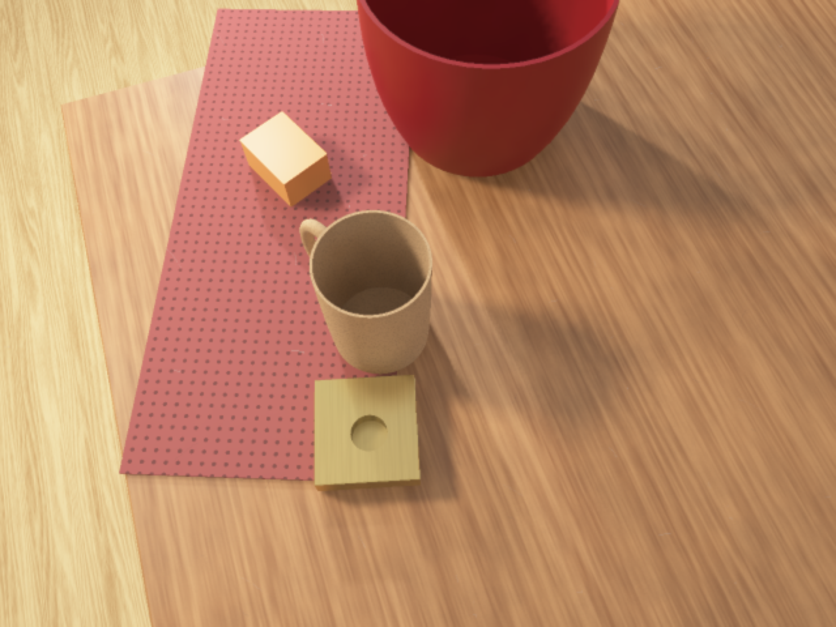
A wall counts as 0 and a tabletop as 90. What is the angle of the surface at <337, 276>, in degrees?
2°
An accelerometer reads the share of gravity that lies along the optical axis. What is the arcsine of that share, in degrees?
65°
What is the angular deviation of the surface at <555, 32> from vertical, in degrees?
13°
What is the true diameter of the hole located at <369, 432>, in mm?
27 mm
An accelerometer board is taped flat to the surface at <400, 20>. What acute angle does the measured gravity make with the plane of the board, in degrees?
12°
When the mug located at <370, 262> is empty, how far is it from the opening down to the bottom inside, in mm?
107 mm
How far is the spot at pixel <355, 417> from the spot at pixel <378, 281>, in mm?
118 mm
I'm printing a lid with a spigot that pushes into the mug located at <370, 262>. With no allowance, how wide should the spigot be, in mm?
79 mm
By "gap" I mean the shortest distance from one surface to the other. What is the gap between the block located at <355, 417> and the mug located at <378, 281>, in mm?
9 mm
